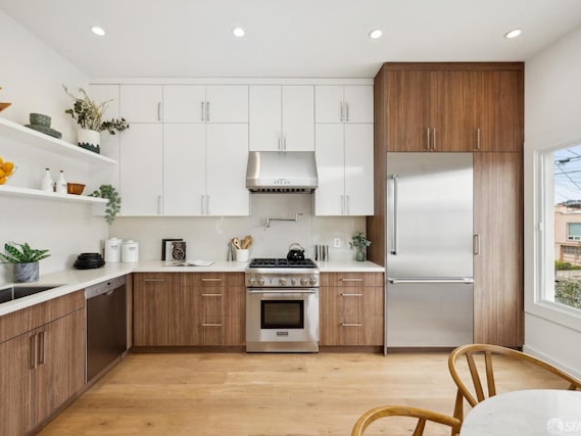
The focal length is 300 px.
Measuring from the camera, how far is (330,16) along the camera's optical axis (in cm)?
236

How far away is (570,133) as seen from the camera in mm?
2550

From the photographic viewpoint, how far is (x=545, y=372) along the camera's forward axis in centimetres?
275

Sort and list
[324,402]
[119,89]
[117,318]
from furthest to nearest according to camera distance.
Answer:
1. [119,89]
2. [117,318]
3. [324,402]

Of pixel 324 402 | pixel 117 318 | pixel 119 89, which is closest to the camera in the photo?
pixel 324 402

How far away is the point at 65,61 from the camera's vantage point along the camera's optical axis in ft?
9.70

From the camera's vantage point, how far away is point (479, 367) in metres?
2.85

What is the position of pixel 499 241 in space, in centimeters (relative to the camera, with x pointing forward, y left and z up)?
(305, -209, -24)

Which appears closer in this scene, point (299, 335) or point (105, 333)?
point (105, 333)

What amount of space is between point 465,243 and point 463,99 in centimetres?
144

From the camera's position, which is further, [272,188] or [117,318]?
[272,188]

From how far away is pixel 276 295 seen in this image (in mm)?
3020

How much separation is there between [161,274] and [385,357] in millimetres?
2359

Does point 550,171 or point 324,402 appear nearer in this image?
point 324,402

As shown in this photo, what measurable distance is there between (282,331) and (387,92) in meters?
2.61

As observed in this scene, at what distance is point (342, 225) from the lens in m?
3.67

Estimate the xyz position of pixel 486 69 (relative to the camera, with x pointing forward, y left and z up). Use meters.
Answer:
(3.05, -1.96, 1.48)

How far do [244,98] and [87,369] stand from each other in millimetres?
2877

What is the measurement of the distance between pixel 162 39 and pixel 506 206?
11.8 feet

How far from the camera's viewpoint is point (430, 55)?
293 centimetres

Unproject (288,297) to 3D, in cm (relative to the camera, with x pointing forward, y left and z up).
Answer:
(302, 2, -79)

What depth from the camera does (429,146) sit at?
3.05 metres

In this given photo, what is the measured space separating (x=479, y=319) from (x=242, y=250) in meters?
2.56
